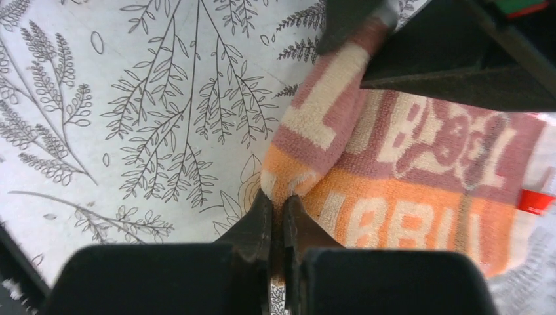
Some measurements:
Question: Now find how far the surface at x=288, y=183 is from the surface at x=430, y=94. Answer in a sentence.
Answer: Measured point to point, the surface at x=430, y=94 and the surface at x=288, y=183 are 6.4 centimeters apart.

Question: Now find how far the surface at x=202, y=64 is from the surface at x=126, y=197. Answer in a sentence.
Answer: Measured point to point, the surface at x=126, y=197 and the surface at x=202, y=64 are 7.0 centimeters apart.

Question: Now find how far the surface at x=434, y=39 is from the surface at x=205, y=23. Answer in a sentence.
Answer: Measured point to point, the surface at x=205, y=23 and the surface at x=434, y=39 are 8.9 centimeters apart.

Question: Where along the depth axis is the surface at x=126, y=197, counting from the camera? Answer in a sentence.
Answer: The range from the camera to the surface at x=126, y=197 is 13.0 centimeters.

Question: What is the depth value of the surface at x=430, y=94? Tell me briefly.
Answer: The surface at x=430, y=94 is at a depth of 9.7 centimeters.

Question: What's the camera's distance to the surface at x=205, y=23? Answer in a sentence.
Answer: The surface at x=205, y=23 appears at a camera distance of 12.1 centimeters.

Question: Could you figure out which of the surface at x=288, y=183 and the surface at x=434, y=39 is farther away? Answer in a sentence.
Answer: Measured from the camera, the farther of the surface at x=288, y=183 and the surface at x=434, y=39 is the surface at x=288, y=183.

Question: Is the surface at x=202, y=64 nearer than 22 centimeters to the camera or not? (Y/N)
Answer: Y

